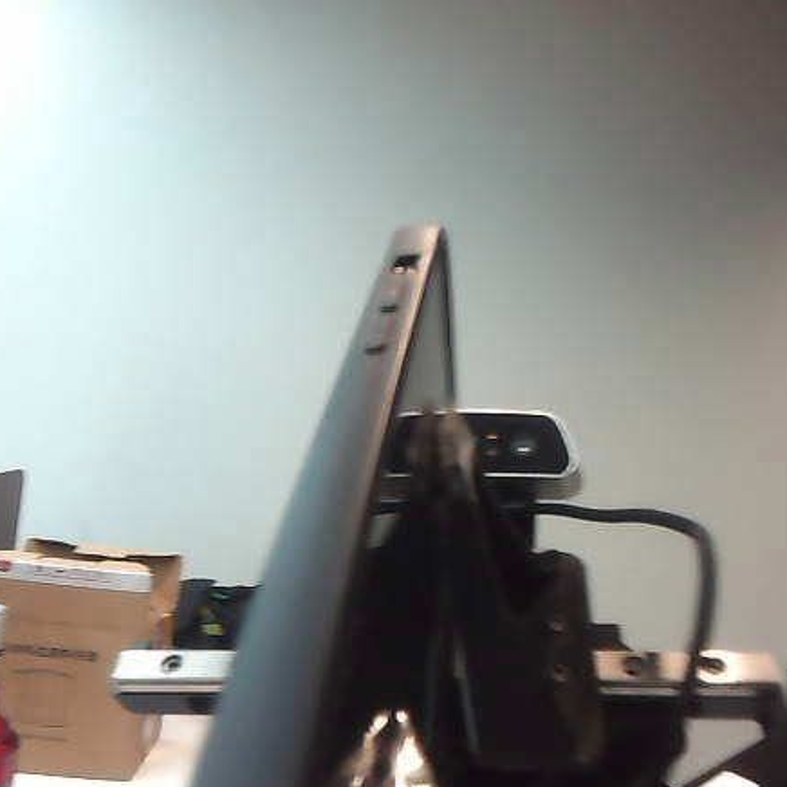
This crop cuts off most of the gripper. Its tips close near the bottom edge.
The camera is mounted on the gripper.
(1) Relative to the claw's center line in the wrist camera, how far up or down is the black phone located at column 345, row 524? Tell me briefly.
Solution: Shift 2.5 cm up to line up.
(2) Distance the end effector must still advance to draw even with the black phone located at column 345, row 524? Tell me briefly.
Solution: Around 1.2 cm forward.
